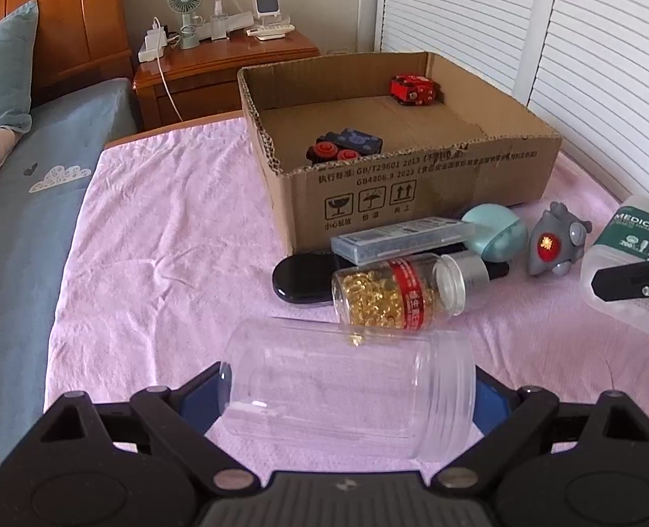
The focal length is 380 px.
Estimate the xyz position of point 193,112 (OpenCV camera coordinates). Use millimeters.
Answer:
(-341, -390, 895)

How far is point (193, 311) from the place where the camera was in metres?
0.255

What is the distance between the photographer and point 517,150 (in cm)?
27.0

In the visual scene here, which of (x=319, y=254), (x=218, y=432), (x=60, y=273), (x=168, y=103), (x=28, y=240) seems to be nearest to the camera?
(x=218, y=432)

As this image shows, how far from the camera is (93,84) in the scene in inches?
33.97

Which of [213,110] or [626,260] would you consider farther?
[213,110]

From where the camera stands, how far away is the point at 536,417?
74 millimetres

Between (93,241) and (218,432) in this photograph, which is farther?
(93,241)

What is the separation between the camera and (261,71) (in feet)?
1.300

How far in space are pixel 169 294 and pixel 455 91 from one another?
0.392 m

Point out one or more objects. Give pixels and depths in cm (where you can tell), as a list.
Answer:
- clear flat case [401, 240]
- teal round case [498, 237]: 25.9 cm
- empty clear plastic jar [350, 389]
- red toy [414, 88]: 42.4 cm
- open cardboard box [401, 173]: 25.3 cm

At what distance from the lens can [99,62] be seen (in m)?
0.831

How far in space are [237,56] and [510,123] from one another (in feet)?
2.462

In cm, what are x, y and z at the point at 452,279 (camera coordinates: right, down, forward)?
(7.8, 0.9, 22.4)

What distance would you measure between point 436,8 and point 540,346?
1.018m

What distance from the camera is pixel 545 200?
337 millimetres

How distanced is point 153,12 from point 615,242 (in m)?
1.304

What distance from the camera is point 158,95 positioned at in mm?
820
